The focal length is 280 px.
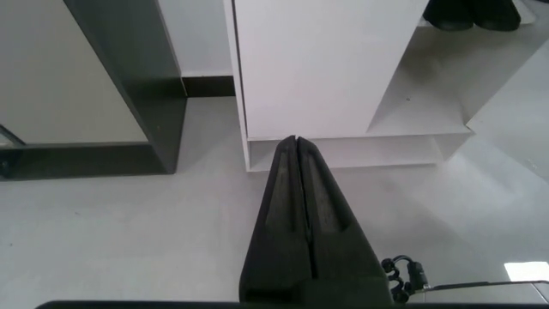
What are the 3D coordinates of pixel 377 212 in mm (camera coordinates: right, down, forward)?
(217, 113, 583)

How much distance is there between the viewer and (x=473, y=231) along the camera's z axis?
0.568m

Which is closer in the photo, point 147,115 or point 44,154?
point 147,115

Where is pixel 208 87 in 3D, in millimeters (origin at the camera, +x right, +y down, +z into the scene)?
(-166, -179, 714)

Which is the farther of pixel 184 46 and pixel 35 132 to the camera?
pixel 184 46

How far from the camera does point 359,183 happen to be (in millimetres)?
617

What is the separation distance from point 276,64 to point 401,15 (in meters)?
0.162

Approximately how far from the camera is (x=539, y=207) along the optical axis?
59.8 cm

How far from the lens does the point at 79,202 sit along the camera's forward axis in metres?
0.574

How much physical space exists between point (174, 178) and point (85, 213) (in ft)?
0.611

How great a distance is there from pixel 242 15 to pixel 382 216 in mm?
467

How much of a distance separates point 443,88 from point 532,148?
193 millimetres

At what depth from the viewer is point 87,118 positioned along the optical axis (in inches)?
17.49

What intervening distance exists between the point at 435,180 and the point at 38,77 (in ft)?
2.437

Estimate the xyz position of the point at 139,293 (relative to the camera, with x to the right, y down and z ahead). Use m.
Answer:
(-0.240, 0.241, 0.495)

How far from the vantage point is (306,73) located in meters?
0.395

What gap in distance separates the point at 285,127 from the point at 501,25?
1.110 ft

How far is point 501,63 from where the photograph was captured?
45.3 centimetres

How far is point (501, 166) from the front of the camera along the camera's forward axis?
0.646 metres

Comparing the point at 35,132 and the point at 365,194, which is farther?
the point at 365,194

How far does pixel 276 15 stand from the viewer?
12.63 inches
